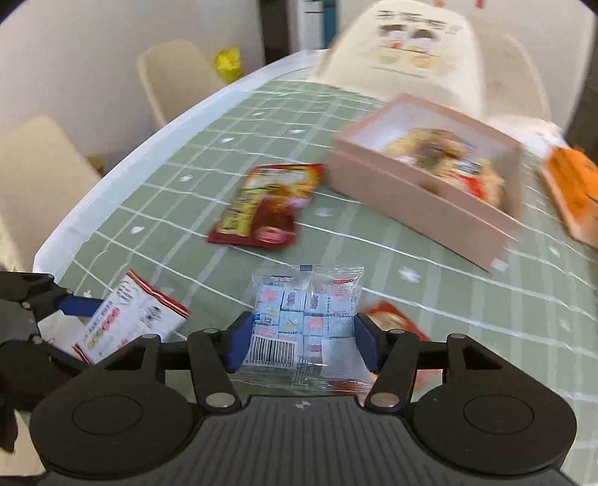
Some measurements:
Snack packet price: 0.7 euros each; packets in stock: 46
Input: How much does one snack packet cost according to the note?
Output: One snack packet costs 0.7 euros.
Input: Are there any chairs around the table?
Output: Yes, there are pale beige chairs around the table.
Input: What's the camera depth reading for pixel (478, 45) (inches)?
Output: Approx. 13.4 inches.
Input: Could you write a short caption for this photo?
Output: A robot gripper holds a small clear packet over a table with a green checked cloth, with other snack-like packets and a box nearby.
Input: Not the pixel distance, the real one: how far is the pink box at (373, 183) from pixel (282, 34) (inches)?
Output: Approx. 138.1 inches.
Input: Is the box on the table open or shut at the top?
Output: The box is open at the top, and packets can be seen inside it.
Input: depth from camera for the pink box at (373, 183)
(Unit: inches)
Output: Approx. 10.3 inches.
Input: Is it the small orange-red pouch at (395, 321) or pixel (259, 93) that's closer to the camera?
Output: The small orange-red pouch at (395, 321).
